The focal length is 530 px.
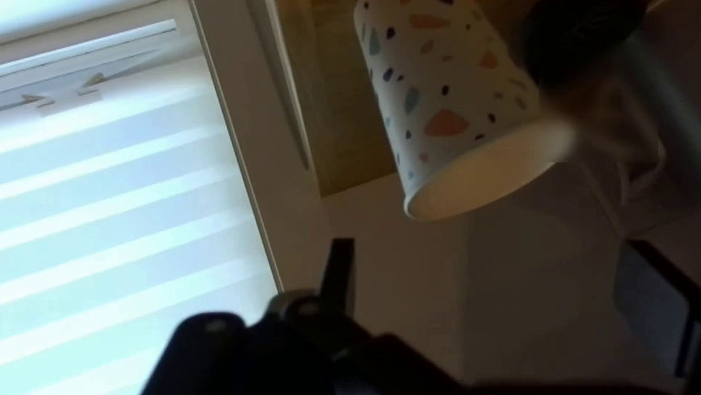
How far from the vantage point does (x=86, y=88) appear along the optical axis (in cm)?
60.6

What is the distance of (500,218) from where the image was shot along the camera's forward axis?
487 mm

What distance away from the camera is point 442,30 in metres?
0.243

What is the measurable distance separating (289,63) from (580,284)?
32.6cm

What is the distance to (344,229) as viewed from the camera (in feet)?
1.616

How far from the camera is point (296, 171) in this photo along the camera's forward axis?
1.704 feet

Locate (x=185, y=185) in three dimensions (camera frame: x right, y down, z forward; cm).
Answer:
(-17.2, -1.3, 56.8)

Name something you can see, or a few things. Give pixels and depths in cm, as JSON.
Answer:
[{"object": "cup", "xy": [444, 71], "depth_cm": 23.5}, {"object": "shelf", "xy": [347, 116], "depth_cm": 38.1}]

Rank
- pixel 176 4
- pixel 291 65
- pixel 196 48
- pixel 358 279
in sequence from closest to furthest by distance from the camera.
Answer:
pixel 291 65 → pixel 358 279 → pixel 196 48 → pixel 176 4

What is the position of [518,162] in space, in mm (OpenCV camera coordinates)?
(85, -18, 263)

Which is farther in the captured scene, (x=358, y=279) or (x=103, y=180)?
(x=103, y=180)

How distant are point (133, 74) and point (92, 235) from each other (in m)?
0.188

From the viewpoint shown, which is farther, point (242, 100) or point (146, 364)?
point (242, 100)

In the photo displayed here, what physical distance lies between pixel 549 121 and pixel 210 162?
0.419 metres

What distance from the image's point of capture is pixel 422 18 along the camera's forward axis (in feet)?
0.814

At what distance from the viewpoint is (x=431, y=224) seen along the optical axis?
1.603 ft

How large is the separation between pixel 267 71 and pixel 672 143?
15.19 inches

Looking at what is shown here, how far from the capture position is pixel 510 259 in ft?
1.549
